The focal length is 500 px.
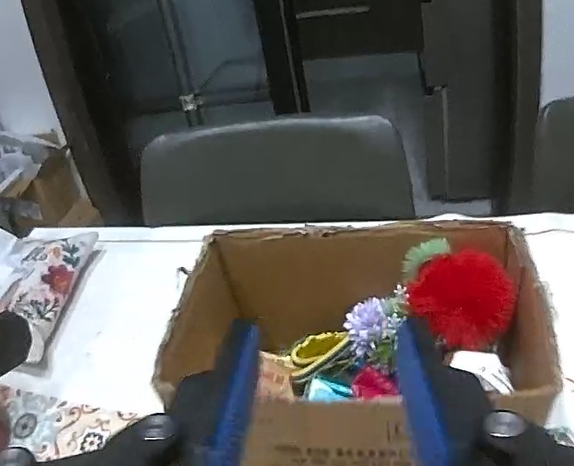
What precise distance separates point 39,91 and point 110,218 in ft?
1.85

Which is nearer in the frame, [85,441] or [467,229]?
[467,229]

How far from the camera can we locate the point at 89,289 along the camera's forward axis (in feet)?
1.99

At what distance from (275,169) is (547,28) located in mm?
969

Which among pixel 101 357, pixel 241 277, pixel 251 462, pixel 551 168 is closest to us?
pixel 251 462

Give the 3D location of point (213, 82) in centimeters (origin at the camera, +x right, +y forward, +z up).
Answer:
(-24.5, 155.8, 48.6)

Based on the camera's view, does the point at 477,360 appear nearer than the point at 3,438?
Yes

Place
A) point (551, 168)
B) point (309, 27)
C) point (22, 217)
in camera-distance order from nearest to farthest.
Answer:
point (551, 168)
point (22, 217)
point (309, 27)

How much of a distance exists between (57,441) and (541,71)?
1373 mm

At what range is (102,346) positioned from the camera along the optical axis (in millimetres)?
522

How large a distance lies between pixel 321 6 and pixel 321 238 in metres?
3.04

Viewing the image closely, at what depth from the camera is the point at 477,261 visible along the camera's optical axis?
31.8cm

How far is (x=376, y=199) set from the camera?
0.62m

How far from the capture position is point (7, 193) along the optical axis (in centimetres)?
153.0

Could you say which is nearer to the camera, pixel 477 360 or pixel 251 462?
pixel 477 360

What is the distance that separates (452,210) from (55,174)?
146.2cm

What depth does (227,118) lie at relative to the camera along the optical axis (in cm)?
163.3

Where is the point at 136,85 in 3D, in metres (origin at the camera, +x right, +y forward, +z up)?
(-0.528, 1.616, 0.504)

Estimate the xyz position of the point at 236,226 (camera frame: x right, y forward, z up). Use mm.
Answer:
(-68, 673, 9)

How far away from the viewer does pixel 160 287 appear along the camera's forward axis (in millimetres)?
587

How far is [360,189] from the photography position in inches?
24.44

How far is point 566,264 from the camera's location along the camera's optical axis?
1.593 feet

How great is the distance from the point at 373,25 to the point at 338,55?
0.32 meters
